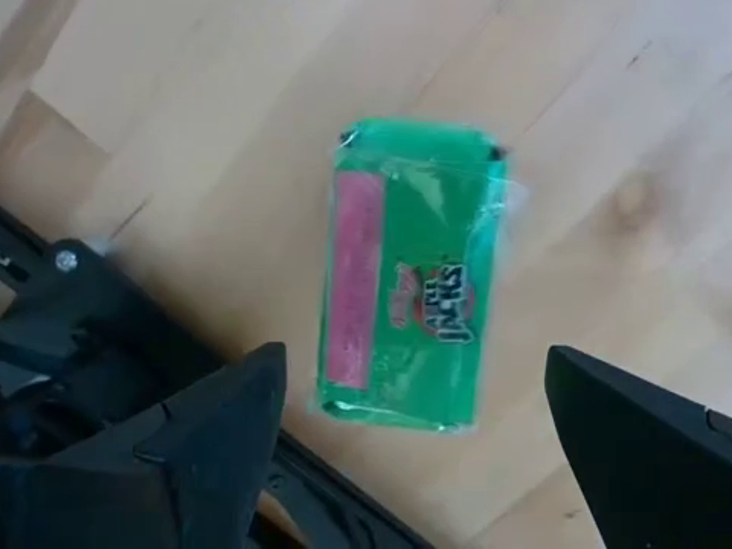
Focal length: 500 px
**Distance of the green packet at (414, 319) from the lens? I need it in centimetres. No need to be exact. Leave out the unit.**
12

